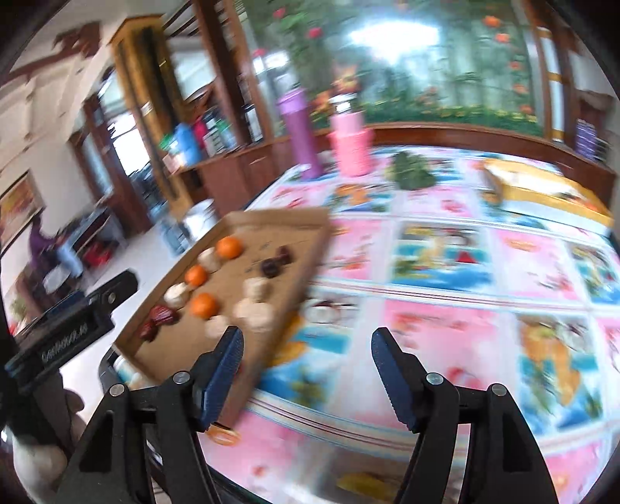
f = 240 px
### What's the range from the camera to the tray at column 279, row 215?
37.2 cm.

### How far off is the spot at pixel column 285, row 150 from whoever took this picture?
140.5 cm.

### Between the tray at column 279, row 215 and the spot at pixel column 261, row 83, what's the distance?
Somewhere around 139.7 cm.

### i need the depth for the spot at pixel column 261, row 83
Depth: 118.3 cm.

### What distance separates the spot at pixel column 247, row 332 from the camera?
Approximately 23.8 cm.

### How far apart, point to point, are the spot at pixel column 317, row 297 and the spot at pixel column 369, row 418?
roughly 14.0 cm

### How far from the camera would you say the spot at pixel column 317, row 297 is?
Close to 25.8 cm.

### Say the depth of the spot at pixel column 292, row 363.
I'd estimate 20.4 cm.

